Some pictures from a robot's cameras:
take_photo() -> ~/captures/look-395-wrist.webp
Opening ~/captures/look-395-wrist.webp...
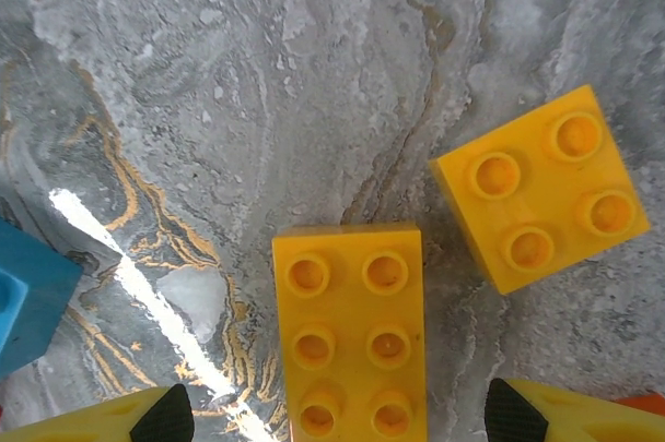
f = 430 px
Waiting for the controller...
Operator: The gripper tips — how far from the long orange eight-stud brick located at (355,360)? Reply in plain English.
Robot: Straight-line range from the fingertips to the long orange eight-stud brick located at (355,360): 1.0 centimeters.
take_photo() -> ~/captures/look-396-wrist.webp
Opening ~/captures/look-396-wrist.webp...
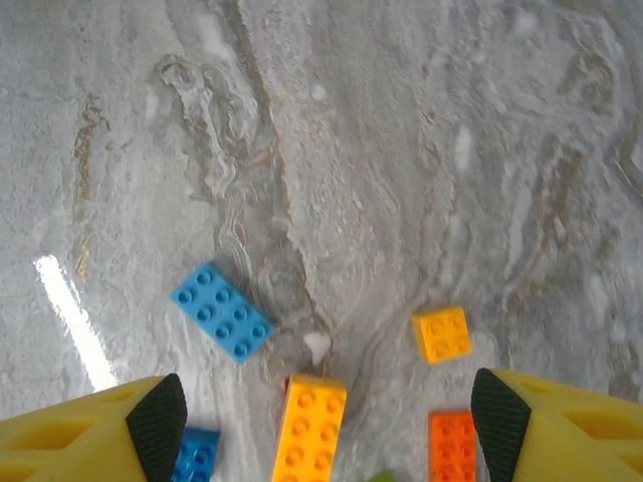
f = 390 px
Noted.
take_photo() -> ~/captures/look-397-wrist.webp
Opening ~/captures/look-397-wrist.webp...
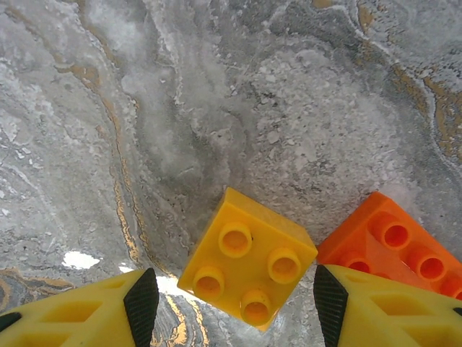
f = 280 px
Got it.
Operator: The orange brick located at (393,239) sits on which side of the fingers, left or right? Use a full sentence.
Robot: In the photo, the orange brick located at (393,239) is found to the right of the gripper.
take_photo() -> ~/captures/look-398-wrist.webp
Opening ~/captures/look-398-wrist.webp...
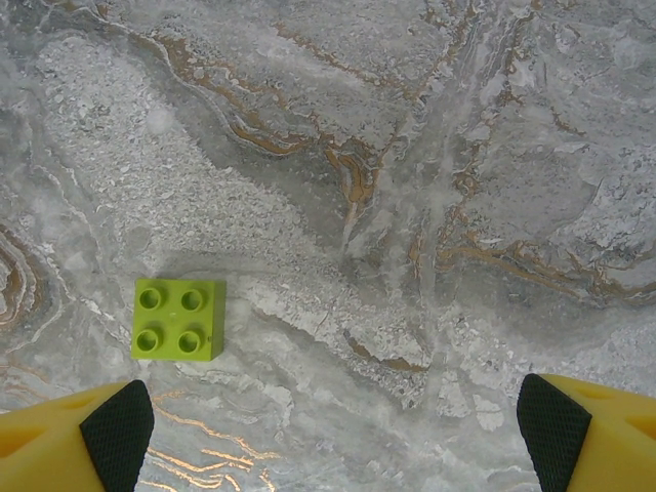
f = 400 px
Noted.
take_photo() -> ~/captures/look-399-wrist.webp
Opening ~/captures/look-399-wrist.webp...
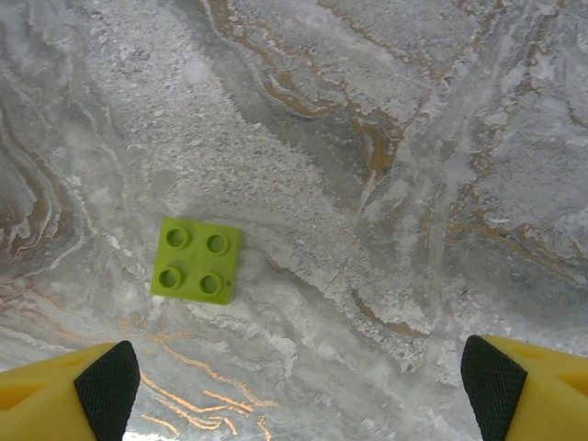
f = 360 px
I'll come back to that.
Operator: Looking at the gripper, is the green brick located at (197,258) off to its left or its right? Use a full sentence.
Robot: From the hand's current position, the green brick located at (197,258) is to the left.
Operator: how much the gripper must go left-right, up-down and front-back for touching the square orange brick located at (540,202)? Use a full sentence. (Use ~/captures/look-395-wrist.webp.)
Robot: The gripper-frame move from the fingertips to the square orange brick located at (540,202) is 4.0 centimeters to the right, 4.3 centimeters up and 1.0 centimeters forward.
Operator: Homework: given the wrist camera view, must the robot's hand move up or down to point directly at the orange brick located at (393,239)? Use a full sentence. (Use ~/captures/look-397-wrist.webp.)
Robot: To point right at the orange brick located at (393,239), the image-frame shift for the gripper is up.
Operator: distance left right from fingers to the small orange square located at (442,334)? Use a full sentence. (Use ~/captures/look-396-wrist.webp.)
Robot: The left-right offset of the small orange square located at (442,334) with respect to the end effector is 8.1 centimeters to the right.
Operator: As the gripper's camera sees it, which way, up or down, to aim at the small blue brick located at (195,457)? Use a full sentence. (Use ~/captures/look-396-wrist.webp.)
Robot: As shown by the wrist cam, the gripper reaches the small blue brick located at (195,457) in aim by moving down.
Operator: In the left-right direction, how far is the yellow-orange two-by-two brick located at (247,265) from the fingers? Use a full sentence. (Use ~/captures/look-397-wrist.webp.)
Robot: For the fingers to line up with the yellow-orange two-by-two brick located at (247,265), the hand should shift 0.3 centimeters to the right.
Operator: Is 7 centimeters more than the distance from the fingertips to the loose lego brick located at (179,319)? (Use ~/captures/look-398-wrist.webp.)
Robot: no
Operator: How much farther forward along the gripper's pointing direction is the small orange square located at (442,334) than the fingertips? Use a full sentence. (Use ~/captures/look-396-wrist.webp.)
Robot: Moving straight along its axis, the tool tip reaches the level of the small orange square located at (442,334) after 14.4 centimeters.
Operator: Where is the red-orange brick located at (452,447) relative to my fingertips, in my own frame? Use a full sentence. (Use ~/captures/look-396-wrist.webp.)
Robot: The hand-frame displacement from the fingertips to the red-orange brick located at (452,447) is 9.0 centimeters to the right, 17.5 centimeters down and 11.6 centimeters forward.
